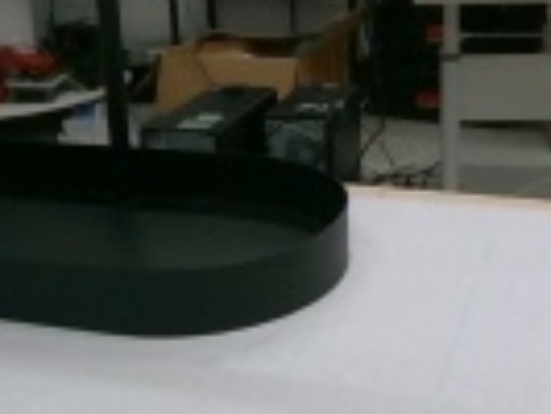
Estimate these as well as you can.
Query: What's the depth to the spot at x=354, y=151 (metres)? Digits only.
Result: 2.05
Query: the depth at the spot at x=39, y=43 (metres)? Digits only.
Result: 3.31
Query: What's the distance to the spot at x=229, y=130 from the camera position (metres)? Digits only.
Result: 1.71
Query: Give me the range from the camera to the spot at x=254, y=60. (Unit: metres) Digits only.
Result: 2.74
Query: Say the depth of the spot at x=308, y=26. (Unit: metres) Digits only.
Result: 3.34
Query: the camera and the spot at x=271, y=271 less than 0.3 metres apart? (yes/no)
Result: no
